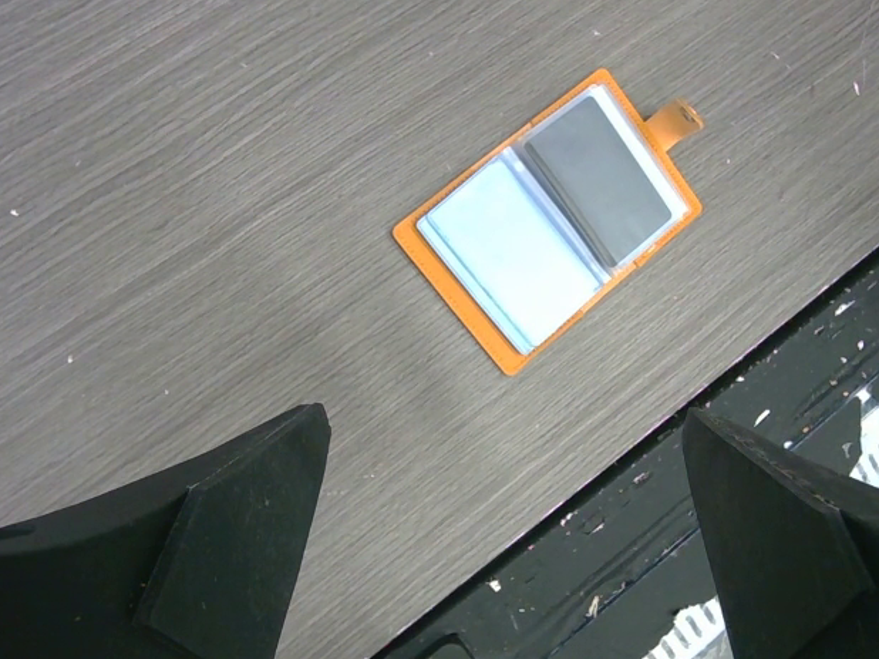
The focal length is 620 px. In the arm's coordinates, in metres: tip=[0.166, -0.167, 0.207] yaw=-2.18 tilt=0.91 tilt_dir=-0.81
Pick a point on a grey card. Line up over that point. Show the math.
Grey card: pixel (599, 177)
Going straight down, the gripper lands at: (419, 380)
Gap right in the image ~ 0.100 m
Gap up in the image ~ 0.115 m
Image right, in the arm's axes = (cos(yaw), sin(yaw)) = (cos(-2.18), sin(-2.18)) = (-0.572, -0.820)
Image up, in the arm's axes = (-sin(yaw), cos(yaw)) = (0.820, -0.572)
Move = gap right * image right + gap up * image up = 0.100 * (-0.572, -0.820) + 0.115 * (0.820, -0.572) = (0.037, -0.148) m
Goal = tip + move = (0.166, -0.167) + (0.037, -0.148) = (0.203, -0.315) m
Distance to move = sqrt(0.037**2 + (-0.148)**2) = 0.153 m
Lined up before moving (within 0.02 m)? 0.153 >= 0.02, so no
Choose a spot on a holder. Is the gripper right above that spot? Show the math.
Holder: pixel (674, 121)
Going straight down, the gripper lands at: (419, 380)
Gap right in the image ~ 0.147 m
Gap up in the image ~ 0.150 m
Image right, in the arm's axes = (cos(yaw), sin(yaw)) = (cos(-2.18), sin(-2.18)) = (-0.572, -0.820)
Image up, in the arm's axes = (-sin(yaw), cos(yaw)) = (0.820, -0.572)
Move = gap right * image right + gap up * image up = 0.147 * (-0.572, -0.820) + 0.150 * (0.820, -0.572) = (0.039, -0.206) m
Goal = tip + move = (0.166, -0.167) + (0.039, -0.206) = (0.205, -0.373) m
Distance to move = sqrt(0.039**2 + (-0.206)**2) = 0.210 m
Lined up (within 0.02 m)? 0.210 >= 0.02, so no
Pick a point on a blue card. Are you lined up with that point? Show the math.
Blue card: pixel (518, 254)
Going straight down, the gripper lands at: (419, 380)
Gap right in the image ~ 0.053 m
Gap up in the image ~ 0.070 m
Image right, in the arm's axes = (cos(yaw), sin(yaw)) = (cos(-2.18), sin(-2.18)) = (-0.572, -0.820)
Image up, in the arm's axes = (-sin(yaw), cos(yaw)) = (0.820, -0.572)
Move = gap right * image right + gap up * image up = 0.053 * (-0.572, -0.820) + 0.070 * (0.820, -0.572) = (0.027, -0.083) m
Goal = tip + move = (0.166, -0.167) + (0.027, -0.083) = (0.193, -0.250) m
Distance to move = sqrt(0.027**2 + (-0.083)**2) = 0.087 m
Lined up (within 0.02 m)? 0.087 >= 0.02, so no
